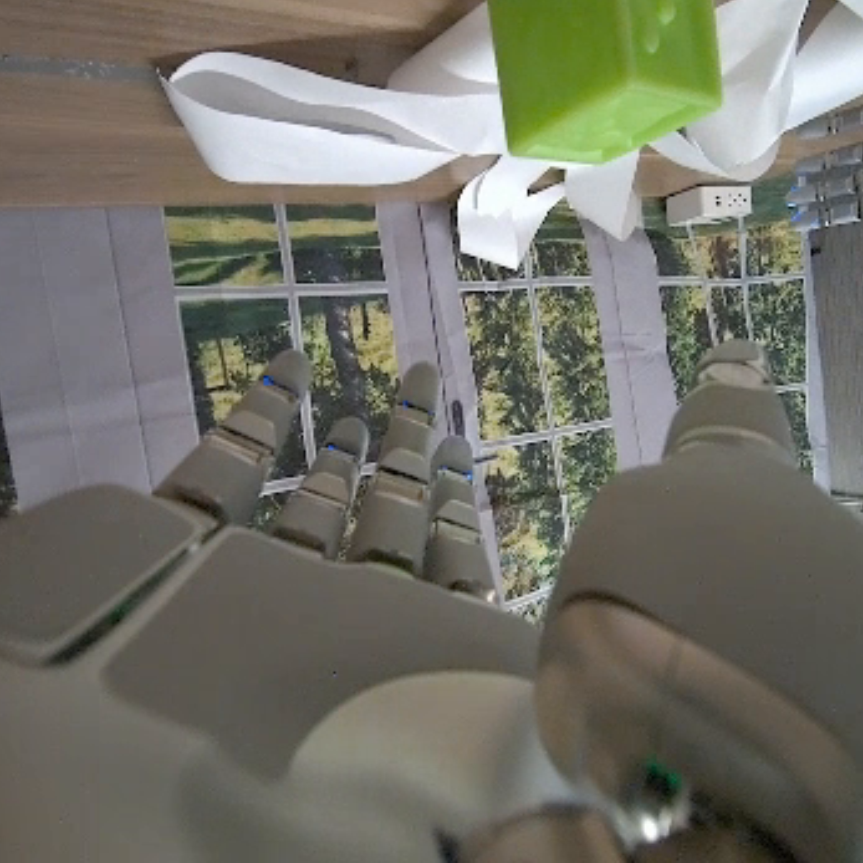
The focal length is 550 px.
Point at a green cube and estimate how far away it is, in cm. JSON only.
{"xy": [603, 31], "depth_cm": 16.8}
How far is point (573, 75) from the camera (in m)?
0.179
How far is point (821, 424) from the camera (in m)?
1.153
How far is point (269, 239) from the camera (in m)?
0.614
